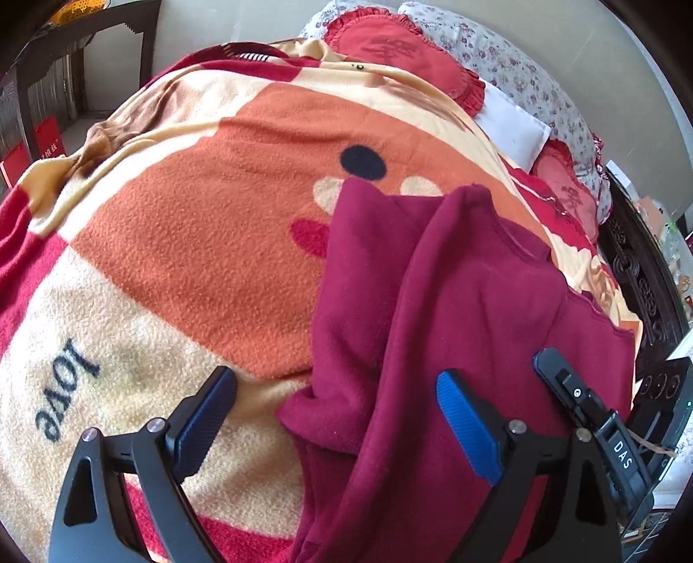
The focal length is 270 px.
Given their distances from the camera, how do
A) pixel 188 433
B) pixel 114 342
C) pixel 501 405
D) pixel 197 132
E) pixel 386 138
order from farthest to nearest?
pixel 386 138 → pixel 197 132 → pixel 501 405 → pixel 114 342 → pixel 188 433

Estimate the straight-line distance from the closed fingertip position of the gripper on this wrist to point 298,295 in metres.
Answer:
0.040

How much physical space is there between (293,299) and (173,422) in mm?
83

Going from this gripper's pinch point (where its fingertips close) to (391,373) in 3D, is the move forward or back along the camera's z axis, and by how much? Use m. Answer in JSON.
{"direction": "back", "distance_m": 0.030}

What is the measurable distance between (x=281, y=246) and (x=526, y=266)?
171mm

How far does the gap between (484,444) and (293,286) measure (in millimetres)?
112

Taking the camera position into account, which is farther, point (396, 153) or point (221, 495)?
point (396, 153)

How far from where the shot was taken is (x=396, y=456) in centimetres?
9.1

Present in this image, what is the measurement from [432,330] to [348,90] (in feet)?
0.856

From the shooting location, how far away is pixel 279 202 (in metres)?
0.154

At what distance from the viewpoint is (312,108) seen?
182mm

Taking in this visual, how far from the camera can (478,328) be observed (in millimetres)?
127

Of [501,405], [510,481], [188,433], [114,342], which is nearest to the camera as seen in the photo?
[510,481]

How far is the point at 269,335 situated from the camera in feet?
0.398

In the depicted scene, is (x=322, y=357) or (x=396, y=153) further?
(x=396, y=153)

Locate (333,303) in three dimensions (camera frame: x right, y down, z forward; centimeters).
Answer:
(0.0, 0.3, 11.4)

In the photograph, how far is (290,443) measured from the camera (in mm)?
106

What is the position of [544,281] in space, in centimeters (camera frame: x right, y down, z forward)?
(15.3, -1.1, 14.9)

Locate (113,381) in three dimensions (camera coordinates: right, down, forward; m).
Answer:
(-0.098, 0.038, 0.083)

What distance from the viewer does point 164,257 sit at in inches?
4.31

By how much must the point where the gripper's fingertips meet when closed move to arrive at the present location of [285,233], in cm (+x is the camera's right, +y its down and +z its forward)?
(-2.7, -7.0, 1.4)

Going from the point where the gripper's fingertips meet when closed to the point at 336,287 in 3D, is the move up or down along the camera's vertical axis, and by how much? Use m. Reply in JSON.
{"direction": "up", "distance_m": 0.039}

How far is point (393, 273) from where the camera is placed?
0.126 meters

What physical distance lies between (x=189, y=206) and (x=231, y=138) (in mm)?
75

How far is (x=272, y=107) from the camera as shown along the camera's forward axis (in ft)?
0.565

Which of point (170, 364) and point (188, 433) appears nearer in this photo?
point (188, 433)
